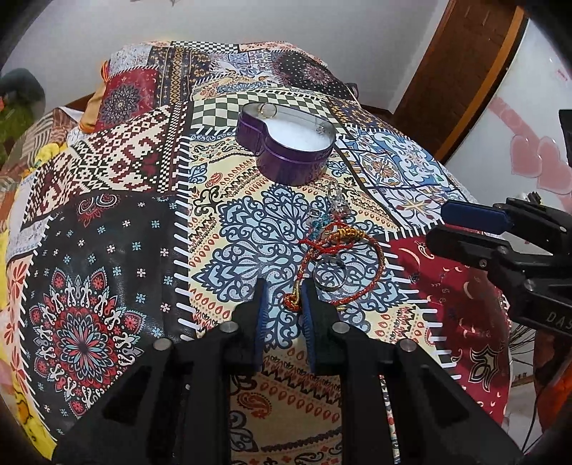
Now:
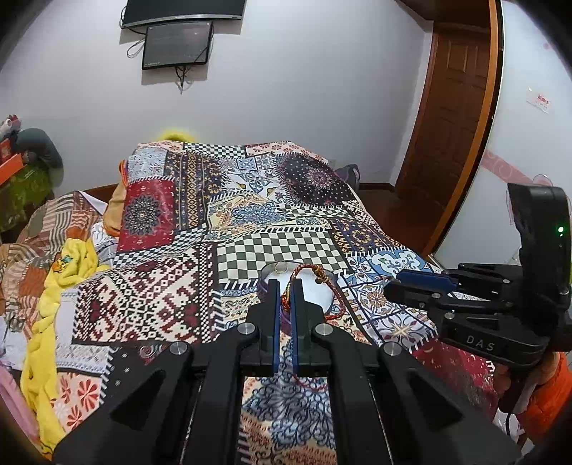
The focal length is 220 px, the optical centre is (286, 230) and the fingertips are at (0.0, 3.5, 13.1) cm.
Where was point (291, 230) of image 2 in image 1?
[283, 93]
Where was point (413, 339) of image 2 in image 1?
[430, 216]
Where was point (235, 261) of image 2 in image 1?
[214, 109]
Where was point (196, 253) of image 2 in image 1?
[170, 108]
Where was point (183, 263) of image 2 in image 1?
[153, 116]
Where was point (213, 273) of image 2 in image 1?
[186, 122]
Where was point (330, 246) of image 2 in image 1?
[327, 114]
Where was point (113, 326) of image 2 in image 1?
[60, 190]
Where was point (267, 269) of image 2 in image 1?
[250, 106]
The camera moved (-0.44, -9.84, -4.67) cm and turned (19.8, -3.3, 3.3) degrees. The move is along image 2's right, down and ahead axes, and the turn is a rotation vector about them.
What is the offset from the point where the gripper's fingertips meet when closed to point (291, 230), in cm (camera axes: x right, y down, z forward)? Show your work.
Same point in image 1: (283, 93)
Lens distortion: too large to triangulate
Estimated depth ≈ 39.1 cm
Right of the camera = (x − centre x) × depth ÷ focal length = (291 − 286) × 39.1 ÷ 220 = 0.9 cm
Down from the camera = (y − centre y) × depth ÷ focal length = (230 − 230) × 39.1 ÷ 220 = 0.0 cm
From the fingertips = (right, down, depth) − fingertips = (0.9, 0.0, 39.1) − (0.0, 3.5, 13.1) = (0.9, -3.5, 26.0) cm
If I closed now, would that point be between the fingertips? no
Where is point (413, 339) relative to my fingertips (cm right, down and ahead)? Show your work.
Same point in image 1: (430, 216)
Lens distortion: too large to triangulate
Estimated depth ≈ 22.1 cm
Right of the camera ≈ 16.1 cm
Down from the camera ≈ 13.9 cm
From the fingertips = (right, down, depth) − fingertips = (16.1, 13.9, 22.1) − (0.0, 3.5, 13.1) = (16.1, 10.4, 9.0) cm
If I closed now, would that point be between the fingertips? no
